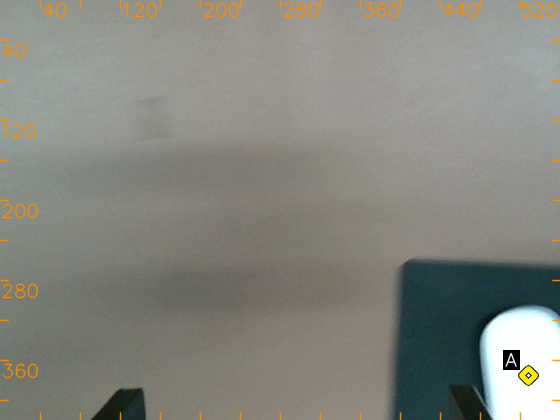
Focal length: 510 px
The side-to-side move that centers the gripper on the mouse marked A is 152 millimeters to the right.
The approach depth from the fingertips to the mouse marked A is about 195 millimeters.
